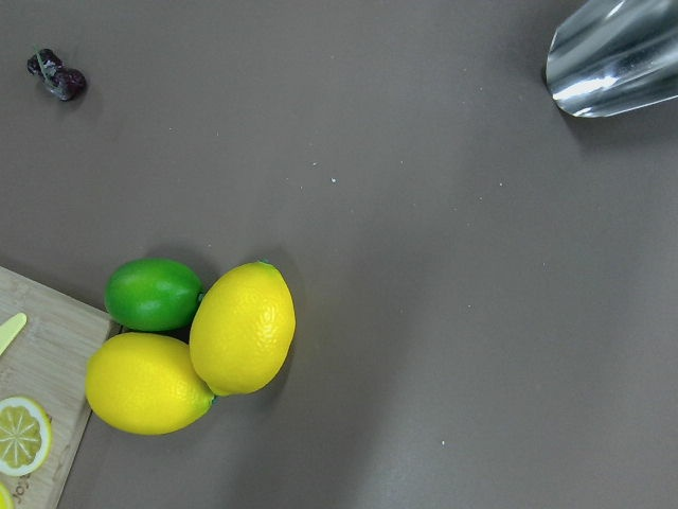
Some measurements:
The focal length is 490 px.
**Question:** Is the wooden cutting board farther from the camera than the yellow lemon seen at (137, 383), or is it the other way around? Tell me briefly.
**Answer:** The wooden cutting board is the more distant one.

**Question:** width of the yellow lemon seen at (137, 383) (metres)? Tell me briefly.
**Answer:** Somewhere near 0.069 m.

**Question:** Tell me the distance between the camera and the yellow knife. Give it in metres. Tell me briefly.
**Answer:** The depth is 0.383 m.

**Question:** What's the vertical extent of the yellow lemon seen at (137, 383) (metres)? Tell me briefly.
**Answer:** It stands 0.060 m high.

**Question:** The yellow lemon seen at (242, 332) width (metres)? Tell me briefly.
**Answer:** Close to 0.066 m.

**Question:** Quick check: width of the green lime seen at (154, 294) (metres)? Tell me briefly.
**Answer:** 0.065 m, roughly.

